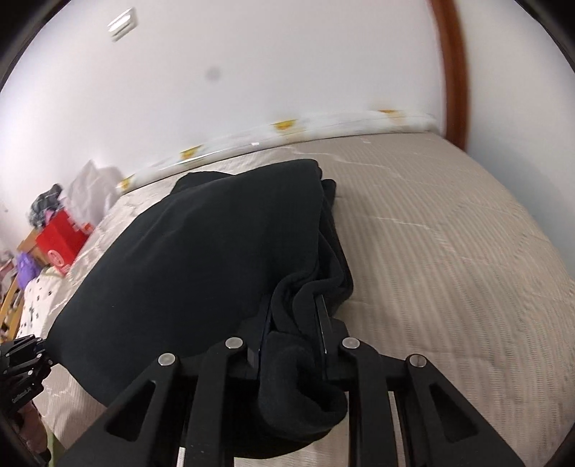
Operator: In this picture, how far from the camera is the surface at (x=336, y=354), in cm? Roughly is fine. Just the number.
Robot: 7
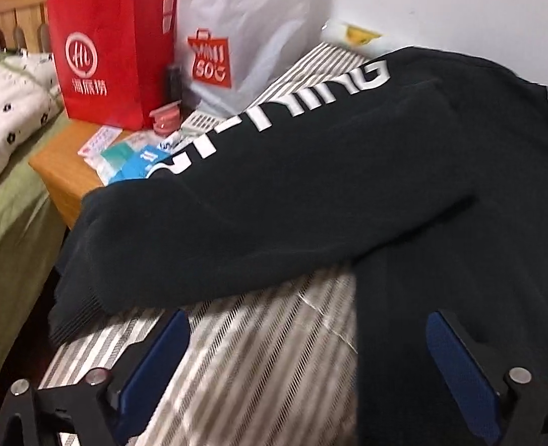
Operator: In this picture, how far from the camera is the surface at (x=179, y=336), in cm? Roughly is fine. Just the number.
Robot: 10
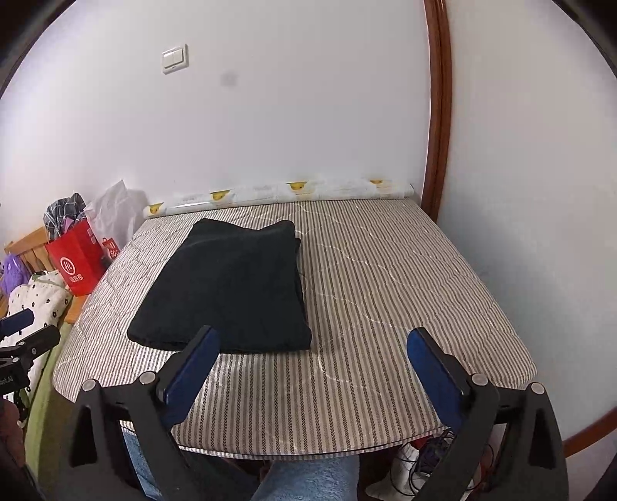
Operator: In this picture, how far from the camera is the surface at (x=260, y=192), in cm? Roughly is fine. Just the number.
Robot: 69
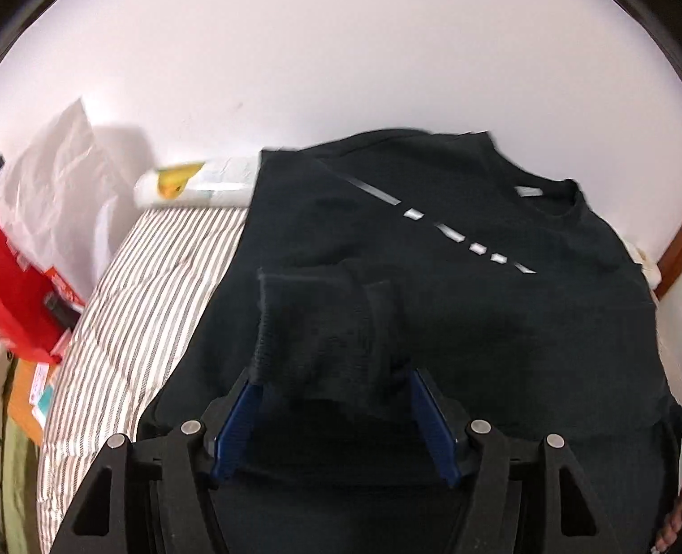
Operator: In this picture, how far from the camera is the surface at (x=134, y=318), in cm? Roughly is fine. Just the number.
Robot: 18
